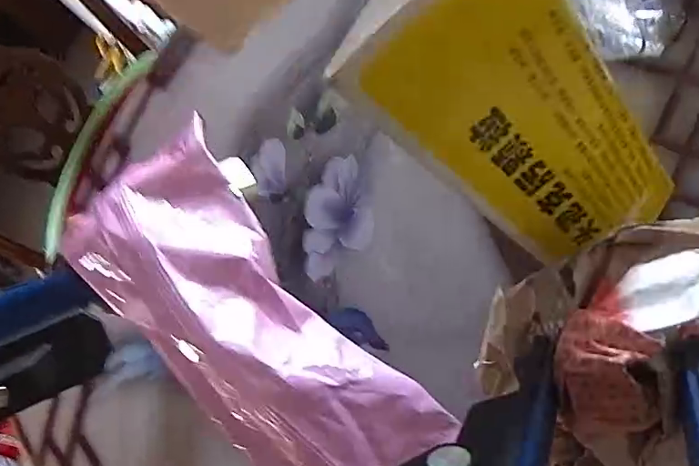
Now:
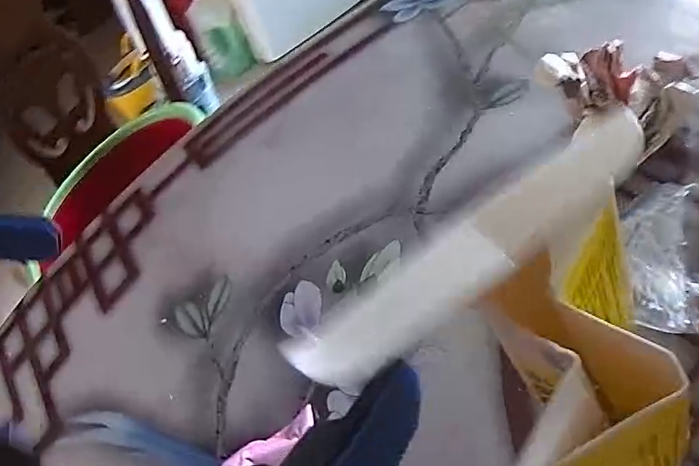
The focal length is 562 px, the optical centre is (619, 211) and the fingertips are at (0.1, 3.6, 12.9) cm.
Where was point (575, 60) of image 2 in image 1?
out of view
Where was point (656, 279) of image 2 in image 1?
[596, 5]
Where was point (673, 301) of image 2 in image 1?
[617, 23]
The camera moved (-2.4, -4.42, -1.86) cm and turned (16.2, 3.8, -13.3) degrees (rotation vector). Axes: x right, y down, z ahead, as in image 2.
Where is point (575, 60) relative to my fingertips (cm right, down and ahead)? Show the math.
Match in image 1: out of view, so can't triangulate
Depth ≈ 27.5 cm
Right of the camera ≈ -2.2 cm
Down from the camera ≈ -7.6 cm
Offset = (right, down, depth) − fingertips = (-2.2, -7.6, 27.5) − (0.1, 3.6, 12.9) = (-2.3, -11.2, 14.6) cm
Would the fingertips close on that exact spot? no
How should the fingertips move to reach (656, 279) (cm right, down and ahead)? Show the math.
Match in image 1: (596, 5)
Lens distortion: too large to triangulate
Depth ≈ 21.1 cm
Right of the camera = (x − centre x) × depth ÷ focal length = (656 − 619) × 21.1 ÷ 562 = 1.4 cm
Down from the camera = (y − centre y) × depth ÷ focal length = (279 − 211) × 21.1 ÷ 562 = 2.6 cm
Offset = (right, down, depth) − fingertips = (1.4, 2.6, 21.1) − (0.1, 3.6, 12.9) = (1.3, -1.0, 8.2) cm
Would the fingertips close on that exact spot? no
